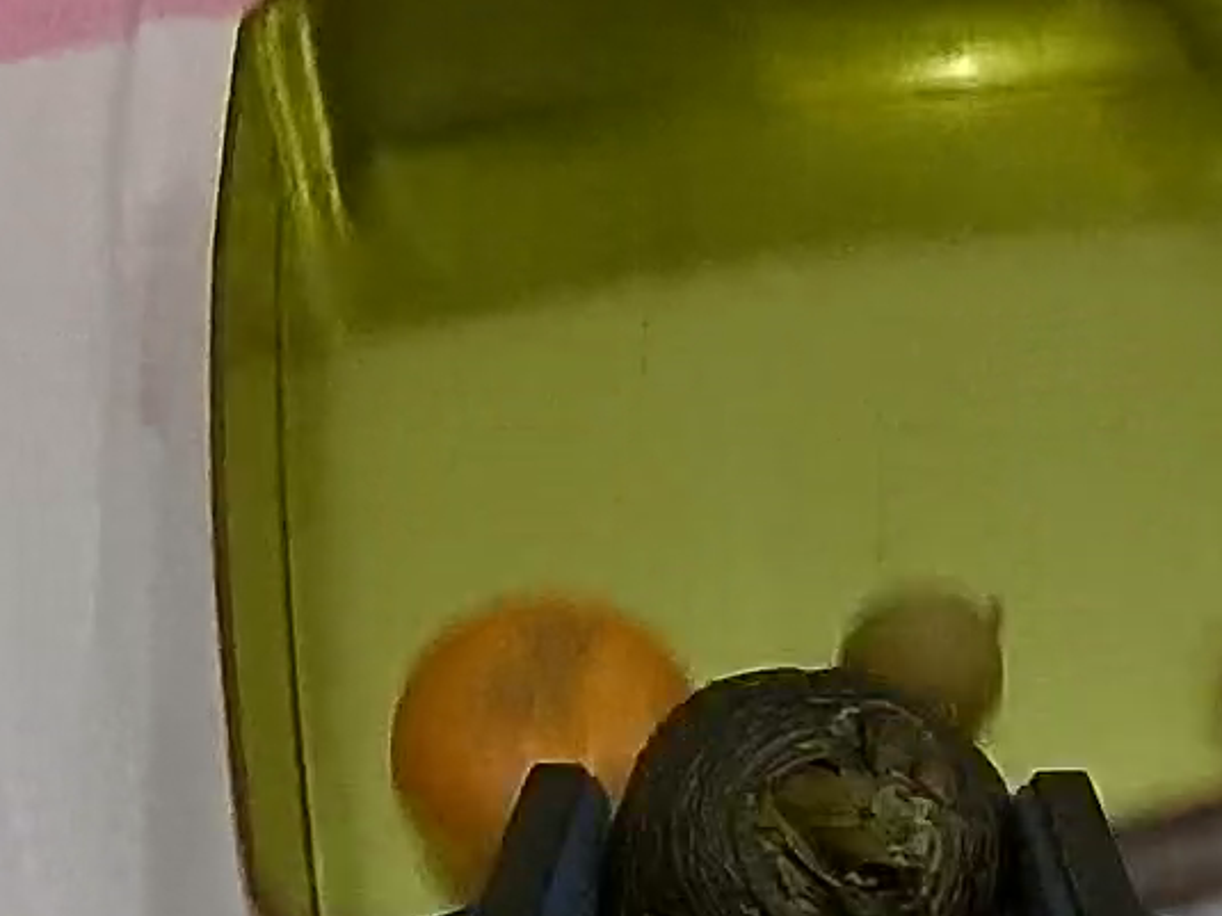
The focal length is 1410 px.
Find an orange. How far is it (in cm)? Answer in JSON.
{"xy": [521, 684], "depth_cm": 17.5}
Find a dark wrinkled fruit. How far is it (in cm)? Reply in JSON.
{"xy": [814, 848], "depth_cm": 10.5}
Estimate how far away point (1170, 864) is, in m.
0.176
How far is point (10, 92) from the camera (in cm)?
27.9
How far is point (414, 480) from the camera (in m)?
0.230
